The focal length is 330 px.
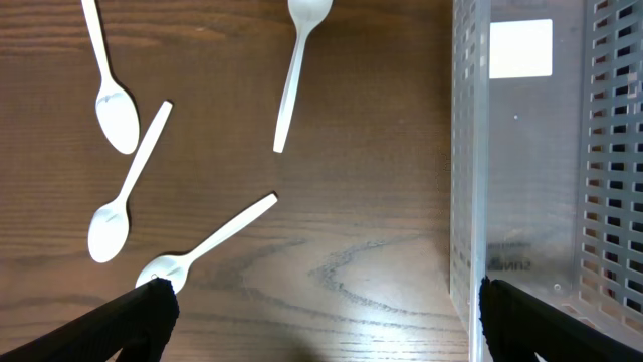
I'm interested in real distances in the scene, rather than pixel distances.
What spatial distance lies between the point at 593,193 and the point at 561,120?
0.210ft

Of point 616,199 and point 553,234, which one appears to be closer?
point 616,199

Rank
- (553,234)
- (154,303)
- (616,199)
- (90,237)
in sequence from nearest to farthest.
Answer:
(154,303) → (616,199) → (553,234) → (90,237)

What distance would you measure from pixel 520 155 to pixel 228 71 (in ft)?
0.859

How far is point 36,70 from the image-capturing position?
0.302 metres

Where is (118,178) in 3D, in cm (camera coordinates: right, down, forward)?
(-19.3, -0.3, 30.4)

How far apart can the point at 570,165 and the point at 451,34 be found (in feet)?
0.484

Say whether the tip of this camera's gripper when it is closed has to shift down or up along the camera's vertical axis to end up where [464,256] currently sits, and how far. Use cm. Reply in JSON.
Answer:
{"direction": "down", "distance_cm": 2.0}

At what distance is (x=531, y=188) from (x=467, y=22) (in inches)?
5.83

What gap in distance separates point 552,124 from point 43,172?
0.462 meters

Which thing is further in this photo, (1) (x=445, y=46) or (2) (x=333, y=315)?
(2) (x=333, y=315)

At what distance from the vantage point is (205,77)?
0.952ft

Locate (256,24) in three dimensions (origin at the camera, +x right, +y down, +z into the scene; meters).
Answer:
(-0.059, -0.137, 0.283)

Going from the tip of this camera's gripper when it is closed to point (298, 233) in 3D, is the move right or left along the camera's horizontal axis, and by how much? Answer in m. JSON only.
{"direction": "left", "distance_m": 0.022}

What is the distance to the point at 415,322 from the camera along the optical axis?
29.3cm

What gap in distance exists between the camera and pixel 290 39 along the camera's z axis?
282 mm

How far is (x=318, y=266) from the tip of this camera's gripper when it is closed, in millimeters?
205

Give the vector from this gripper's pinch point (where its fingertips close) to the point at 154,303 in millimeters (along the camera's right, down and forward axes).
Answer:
(-44, -1, -9)

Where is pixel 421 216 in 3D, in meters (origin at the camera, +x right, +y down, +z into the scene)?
(0.085, 0.030, 0.285)

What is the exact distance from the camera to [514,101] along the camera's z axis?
27.0 cm

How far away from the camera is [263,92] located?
0.287 meters

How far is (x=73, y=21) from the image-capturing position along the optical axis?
0.969 ft

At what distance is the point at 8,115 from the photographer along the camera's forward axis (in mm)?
307

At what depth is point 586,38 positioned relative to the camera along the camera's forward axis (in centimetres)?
26.0

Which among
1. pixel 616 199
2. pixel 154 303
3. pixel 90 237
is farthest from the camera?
pixel 90 237

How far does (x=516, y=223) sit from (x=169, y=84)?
0.330m
